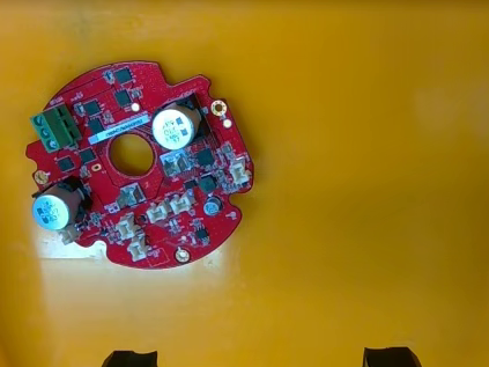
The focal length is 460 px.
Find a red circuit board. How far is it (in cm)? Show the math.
Location: (220, 147)
Edges: (99, 67), (182, 263)
Span in pixels = √((182 - 99)² + (263 - 67)²) = 213 px
Physical span ≈ 9.1 cm
Distance from the camera = focal length × physical span / span in pixels = 460 × 9.1 / 213 = 19.7 cm
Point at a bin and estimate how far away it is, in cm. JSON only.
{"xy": [382, 24], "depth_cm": 17.1}
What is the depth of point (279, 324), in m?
0.241
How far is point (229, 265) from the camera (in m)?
0.224
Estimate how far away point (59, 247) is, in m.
0.220
